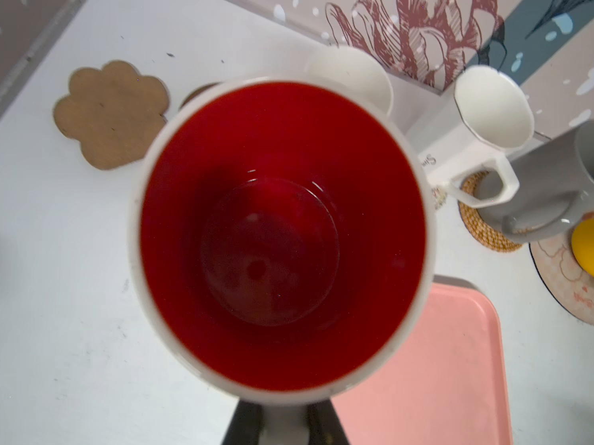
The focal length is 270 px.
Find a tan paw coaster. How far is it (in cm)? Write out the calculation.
Location: (113, 108)
Opposite edges: (86, 159), (135, 68)
Span in pixels = √((135 - 86)² + (159 - 68)²) = 103 px
Real span ≈ 11.6 cm
Depth = focal length · real span / span in pixels = 270 · 11.6 / 103 = 30.4 cm
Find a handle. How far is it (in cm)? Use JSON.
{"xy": [499, 164], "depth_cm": 24.0}
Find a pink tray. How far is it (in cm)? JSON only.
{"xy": [425, 415], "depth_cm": 27.9}
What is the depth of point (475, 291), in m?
0.313
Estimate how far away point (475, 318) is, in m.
0.316
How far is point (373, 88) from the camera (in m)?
0.247
